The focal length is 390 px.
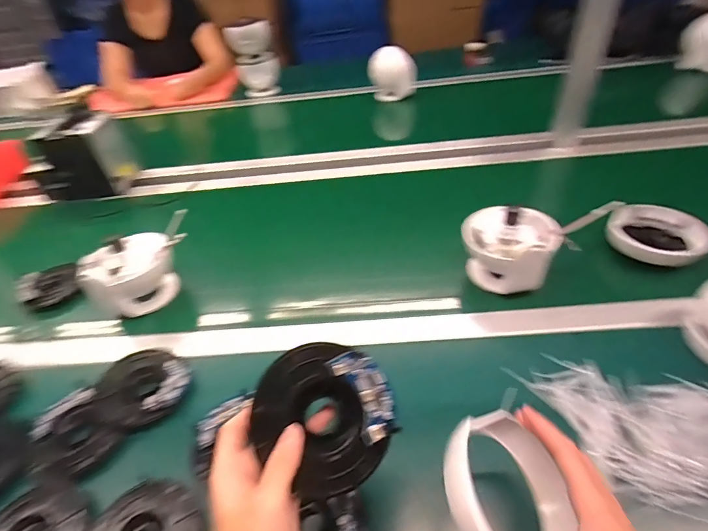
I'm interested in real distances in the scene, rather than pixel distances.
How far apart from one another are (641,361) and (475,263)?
0.223 metres

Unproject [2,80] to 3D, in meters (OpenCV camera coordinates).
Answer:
(-1.370, -0.719, 1.525)

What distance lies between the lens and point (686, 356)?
0.451 m

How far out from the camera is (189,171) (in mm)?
921

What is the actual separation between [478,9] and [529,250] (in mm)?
2539

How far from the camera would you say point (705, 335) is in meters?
0.441

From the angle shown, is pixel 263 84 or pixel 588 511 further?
pixel 263 84

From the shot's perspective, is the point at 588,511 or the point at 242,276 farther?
the point at 242,276

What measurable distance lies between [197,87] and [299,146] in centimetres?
44.2

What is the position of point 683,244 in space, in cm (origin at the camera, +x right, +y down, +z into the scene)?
(48.7, -3.0, 57.9)

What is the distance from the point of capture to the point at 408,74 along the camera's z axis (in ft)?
3.659

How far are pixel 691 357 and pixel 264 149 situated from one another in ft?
4.588

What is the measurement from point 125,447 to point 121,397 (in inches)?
2.18

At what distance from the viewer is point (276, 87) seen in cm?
132.5

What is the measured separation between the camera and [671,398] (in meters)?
0.414

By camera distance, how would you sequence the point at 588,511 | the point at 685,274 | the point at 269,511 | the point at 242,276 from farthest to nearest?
1. the point at 242,276
2. the point at 685,274
3. the point at 588,511
4. the point at 269,511

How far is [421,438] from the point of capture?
0.473 metres

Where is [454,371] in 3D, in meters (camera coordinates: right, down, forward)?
(0.123, 0.129, 0.477)

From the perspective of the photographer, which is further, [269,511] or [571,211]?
[571,211]

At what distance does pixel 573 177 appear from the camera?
938 millimetres

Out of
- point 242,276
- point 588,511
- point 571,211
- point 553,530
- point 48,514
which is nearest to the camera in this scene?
point 588,511

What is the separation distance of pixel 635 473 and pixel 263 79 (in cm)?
135.3

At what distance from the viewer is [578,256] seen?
612mm
